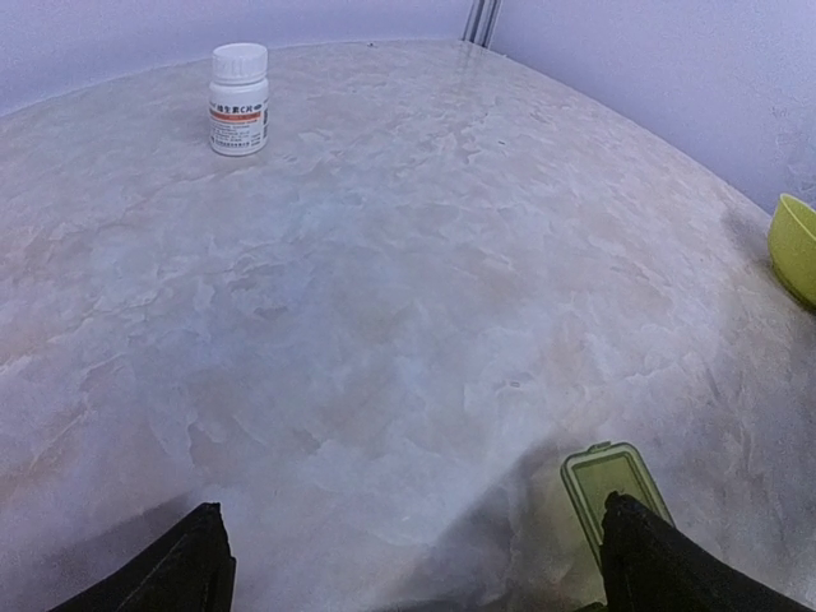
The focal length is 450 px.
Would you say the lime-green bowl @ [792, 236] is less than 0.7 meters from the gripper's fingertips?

yes

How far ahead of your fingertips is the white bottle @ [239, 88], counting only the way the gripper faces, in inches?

approx. 6.6 inches

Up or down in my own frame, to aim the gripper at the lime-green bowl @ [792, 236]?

up

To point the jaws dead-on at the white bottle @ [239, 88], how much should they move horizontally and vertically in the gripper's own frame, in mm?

left by 88 millimeters / up by 99 millimeters

